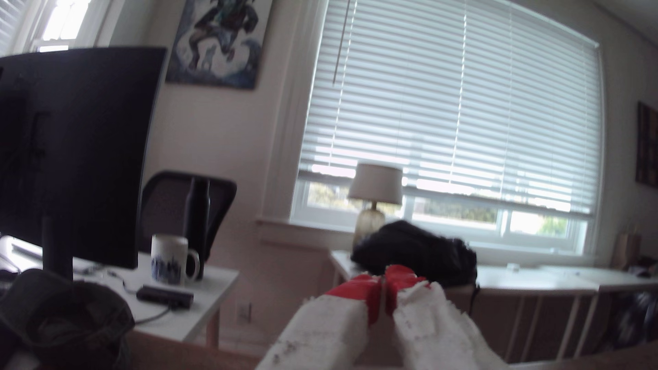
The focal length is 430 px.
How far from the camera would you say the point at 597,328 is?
1.48 metres

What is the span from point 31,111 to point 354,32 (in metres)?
1.28

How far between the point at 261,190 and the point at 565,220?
4.259 feet

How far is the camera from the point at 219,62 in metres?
1.44

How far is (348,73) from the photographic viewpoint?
4.946ft

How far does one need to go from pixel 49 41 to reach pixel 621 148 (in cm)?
278.4

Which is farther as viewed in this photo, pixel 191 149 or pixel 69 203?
pixel 191 149

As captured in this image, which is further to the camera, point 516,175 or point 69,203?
point 516,175

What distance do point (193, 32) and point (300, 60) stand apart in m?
0.44

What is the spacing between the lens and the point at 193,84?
1429 mm

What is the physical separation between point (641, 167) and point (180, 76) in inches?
88.96

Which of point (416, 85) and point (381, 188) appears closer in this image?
point (381, 188)

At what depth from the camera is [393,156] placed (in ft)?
5.04

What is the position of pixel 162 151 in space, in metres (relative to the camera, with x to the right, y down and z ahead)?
(-0.673, -0.155, 1.422)

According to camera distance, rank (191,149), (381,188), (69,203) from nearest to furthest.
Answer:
1. (69,203)
2. (381,188)
3. (191,149)

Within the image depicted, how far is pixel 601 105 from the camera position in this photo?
5.473ft

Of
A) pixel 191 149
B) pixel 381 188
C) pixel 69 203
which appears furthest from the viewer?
pixel 191 149

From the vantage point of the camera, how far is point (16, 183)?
43.0 cm

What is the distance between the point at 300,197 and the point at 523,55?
112.2cm

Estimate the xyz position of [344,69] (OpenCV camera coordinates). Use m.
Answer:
(-0.004, -0.457, 1.505)

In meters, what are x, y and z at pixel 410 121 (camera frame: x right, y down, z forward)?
(0.241, -0.268, 1.542)

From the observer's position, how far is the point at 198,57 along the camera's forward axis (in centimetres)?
142.6

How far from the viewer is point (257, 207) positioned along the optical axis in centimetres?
147.7
